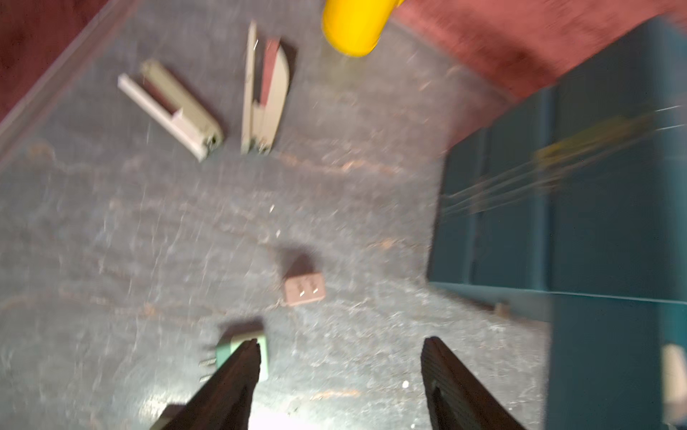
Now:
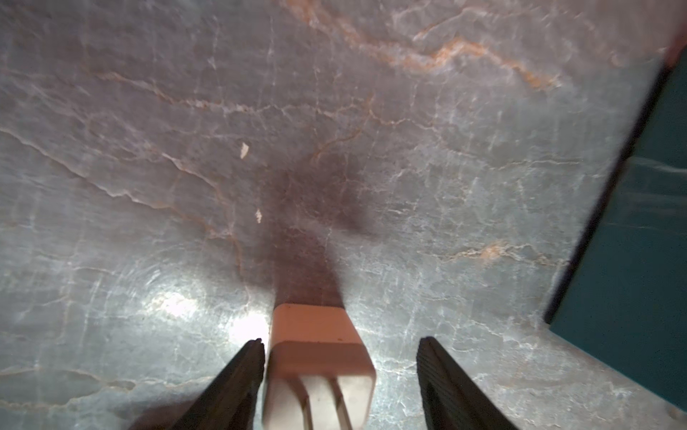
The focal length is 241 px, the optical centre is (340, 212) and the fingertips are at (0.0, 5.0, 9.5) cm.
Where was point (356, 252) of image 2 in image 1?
[320, 247]
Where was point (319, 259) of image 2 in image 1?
[303, 251]
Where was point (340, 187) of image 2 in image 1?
[310, 219]
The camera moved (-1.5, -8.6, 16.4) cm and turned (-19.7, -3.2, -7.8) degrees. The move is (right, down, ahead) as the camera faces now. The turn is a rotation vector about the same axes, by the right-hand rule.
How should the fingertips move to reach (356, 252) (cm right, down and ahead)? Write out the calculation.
Same point in image 1: (320, 247)
Lens distortion: small
Without the rotation = (320, 247) rotated by (19.7, 3.2, 7.8) degrees = (335, 161)
Parallax in y = 161 − 252 = -91 px
Pixels from centre = 161 − 212 = -51 px
Depth = (focal length × move down − pixels from centre × move ahead) ÷ parallax = (241 × (-8.6) − (-51) × 16.4) ÷ (-91) = (-2072.6 − (-836.4)) ÷ (-91) = -1236.2 ÷ (-91) = 13.6 cm
Right of the camera = (x − centre x) × depth ÷ focal length = (356 − 340) × 13.6 ÷ 241 = 0.9 cm
Down from the camera = (y − centre y) × depth ÷ focal length = (252 − 212) × 13.6 ÷ 241 = 2.3 cm
Offset = (right, down, depth) − fingertips = (0.9, 2.3, 13.6) − (0.0, 5.0, 9.5) = (0.9, -2.7, 4.1) cm
Between the fingers? no
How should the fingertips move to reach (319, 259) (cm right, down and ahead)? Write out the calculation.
Same point in image 1: (303, 251)
Lens distortion: small
Without the rotation = (303, 251) rotated by (19.7, 3.2, 7.8) degrees = (317, 163)
Parallax in y = 163 − 259 = -96 px
Pixels from centre = 163 − 212 = -49 px
Depth = (focal length × move down − pixels from centre × move ahead) ÷ parallax = (241 × (-8.6) − (-49) × 16.4) ÷ (-96) = (-2072.6 − (-803.6)) ÷ (-96) = -1269 ÷ (-96) = 13.2 cm
Right of the camera ≈ -1.2 cm
Down from the camera ≈ 2.4 cm
Offset = (right, down, depth) − fingertips = (-1.2, 2.4, 13.2) − (0.0, 5.0, 9.5) = (-1.2, -2.6, 3.7) cm
Between the fingers? no
